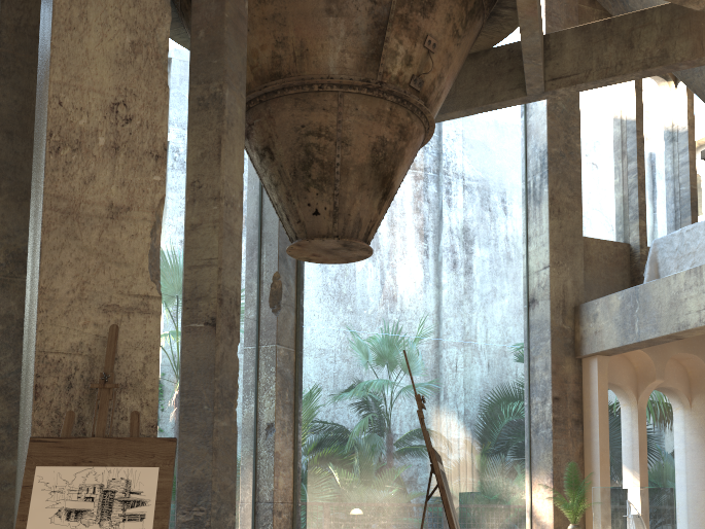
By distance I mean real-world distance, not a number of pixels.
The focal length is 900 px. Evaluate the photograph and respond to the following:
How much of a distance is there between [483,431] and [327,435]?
8.84m

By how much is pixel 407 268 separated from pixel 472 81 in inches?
1733

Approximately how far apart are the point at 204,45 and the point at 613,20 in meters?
4.85

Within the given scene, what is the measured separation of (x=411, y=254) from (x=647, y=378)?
138 ft

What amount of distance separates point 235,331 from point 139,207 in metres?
1.88

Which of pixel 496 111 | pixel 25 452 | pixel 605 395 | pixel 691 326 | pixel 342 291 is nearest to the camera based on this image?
pixel 25 452

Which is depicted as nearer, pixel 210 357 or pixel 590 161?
pixel 210 357

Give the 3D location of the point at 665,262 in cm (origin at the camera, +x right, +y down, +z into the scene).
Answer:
(404, -1, 1181)

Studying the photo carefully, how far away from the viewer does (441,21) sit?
8467mm

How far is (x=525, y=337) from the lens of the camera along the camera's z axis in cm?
4724

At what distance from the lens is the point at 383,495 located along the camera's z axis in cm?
4570

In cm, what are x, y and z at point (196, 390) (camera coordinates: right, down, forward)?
(-111, 89, 634)

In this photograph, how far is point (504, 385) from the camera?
2202 inches

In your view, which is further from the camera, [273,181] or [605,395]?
[605,395]

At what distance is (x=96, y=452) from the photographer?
13.5ft

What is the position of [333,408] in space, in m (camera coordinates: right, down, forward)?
(-1.06, 8.18, 51.22)

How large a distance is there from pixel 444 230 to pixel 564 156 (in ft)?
142

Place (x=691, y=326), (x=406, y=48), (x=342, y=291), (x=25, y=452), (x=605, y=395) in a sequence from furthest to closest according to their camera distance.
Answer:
(x=342, y=291)
(x=605, y=395)
(x=691, y=326)
(x=406, y=48)
(x=25, y=452)

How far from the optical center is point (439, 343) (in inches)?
2136

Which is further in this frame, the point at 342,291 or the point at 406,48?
the point at 342,291

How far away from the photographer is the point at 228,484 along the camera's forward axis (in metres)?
6.28

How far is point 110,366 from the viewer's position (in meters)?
4.36

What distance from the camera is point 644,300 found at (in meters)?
11.1
